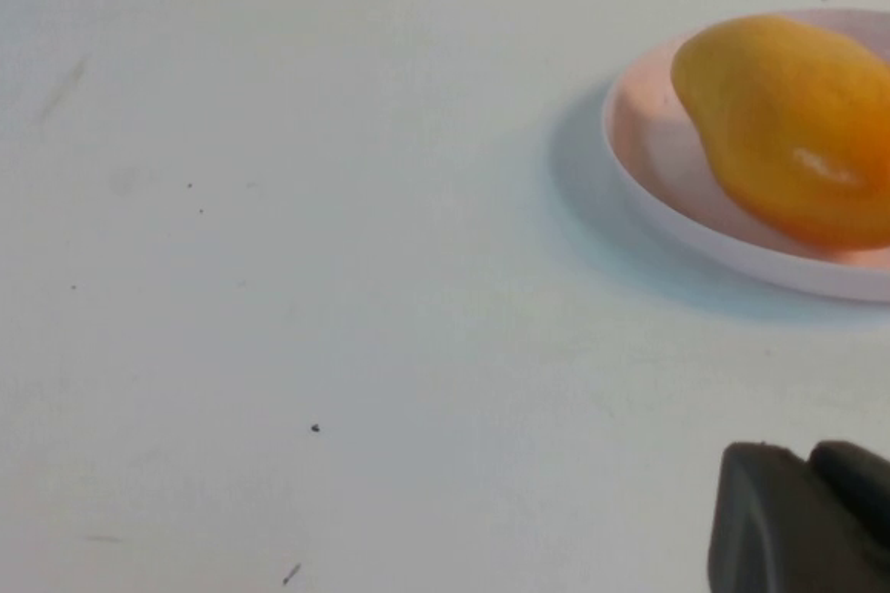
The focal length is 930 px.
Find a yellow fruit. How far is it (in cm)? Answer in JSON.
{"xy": [815, 134], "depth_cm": 29.4}
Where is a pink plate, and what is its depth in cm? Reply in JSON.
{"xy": [650, 139], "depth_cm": 39.7}
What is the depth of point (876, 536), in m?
0.087
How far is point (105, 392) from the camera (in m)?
0.324
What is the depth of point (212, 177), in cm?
42.3
